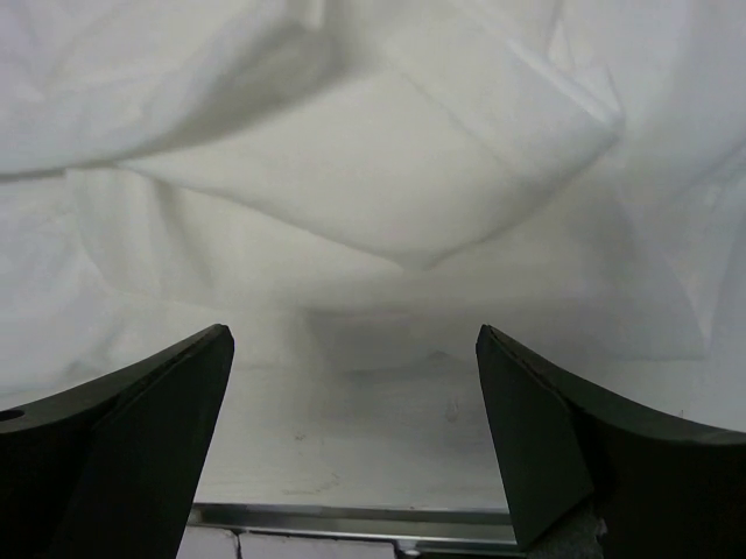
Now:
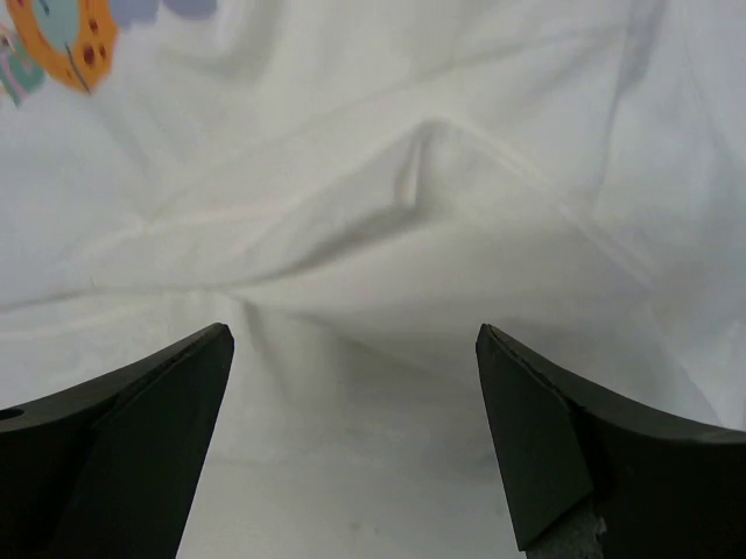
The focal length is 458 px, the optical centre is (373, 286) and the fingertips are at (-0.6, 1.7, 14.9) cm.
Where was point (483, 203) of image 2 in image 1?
[418, 47]
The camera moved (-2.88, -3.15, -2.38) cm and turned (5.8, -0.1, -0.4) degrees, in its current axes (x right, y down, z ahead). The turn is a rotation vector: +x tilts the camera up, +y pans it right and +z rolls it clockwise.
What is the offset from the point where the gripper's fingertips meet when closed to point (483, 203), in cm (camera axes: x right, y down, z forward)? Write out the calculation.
Match in image 1: (418, 47)
Lens distortion: small
Corrected for the turn = (418, 47) rotated by (-5.8, 0.1, 0.4) degrees = (418, 103)
Shift in y = 103 - 203 = -100 px
Pixels from centre = 103 - 286 = -183 px
Depth = (focal length * move down - pixels from centre * move ahead) / shift = (458 * (-3.15) - (-183) * (-2.38)) / (-100) = (-1442.7 - 435.54) / (-100) = -1878.24 / (-100) = 18.8 cm
Right of the camera = (x - centre x) * depth / focal length = (483 - 373) * 18.8 / 458 = 4.5 cm
Down from the camera = (y - centre y) * depth / focal length = (203 - 286) * 18.8 / 458 = -3.4 cm
From the fingertips = (right, down, depth) - fingertips = (4.5, -3.4, 18.8) - (-0.6, 1.7, 14.9) = (5.1, -5.1, 3.9) cm
Would closing now pinch that exact spot? no
